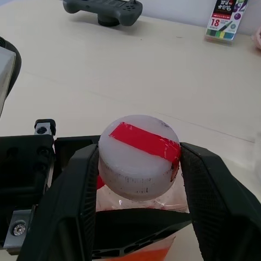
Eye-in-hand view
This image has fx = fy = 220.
Question: Could you estimate how far the bottle at pixel x=138, y=157 is from the camera? Round it.
Answer: roughly 9 centimeters

Question: From the camera, how far is the spot at x=209, y=42? Round it.
Answer: roughly 54 centimeters

Question: Order the spot at x=145, y=190 and the spot at x=230, y=190 by distance to the camera: which is closest?
Answer: the spot at x=230, y=190

Question: camera to the spot at x=184, y=148 distance pls
Round it.
Answer: roughly 9 centimeters

